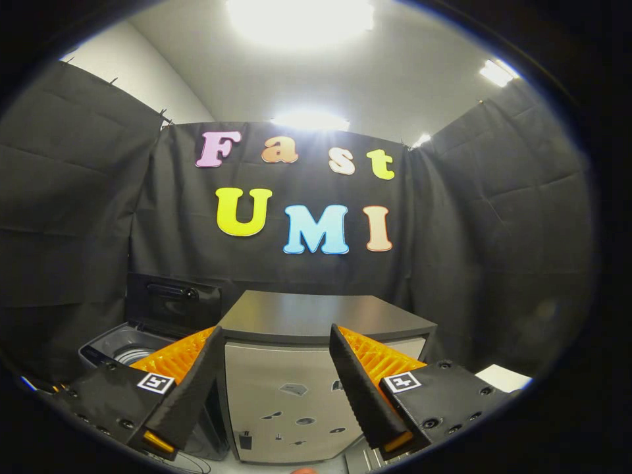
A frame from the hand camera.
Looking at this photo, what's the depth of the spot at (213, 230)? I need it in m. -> Around 1.085m.
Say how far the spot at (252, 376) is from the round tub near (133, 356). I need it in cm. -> Around 48.3cm.
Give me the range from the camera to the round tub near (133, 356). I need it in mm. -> Around 374mm.
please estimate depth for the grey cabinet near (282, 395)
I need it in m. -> Around 0.278m.
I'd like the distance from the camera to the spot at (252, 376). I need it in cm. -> Around 27.0cm.
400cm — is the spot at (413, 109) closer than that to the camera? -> Yep.
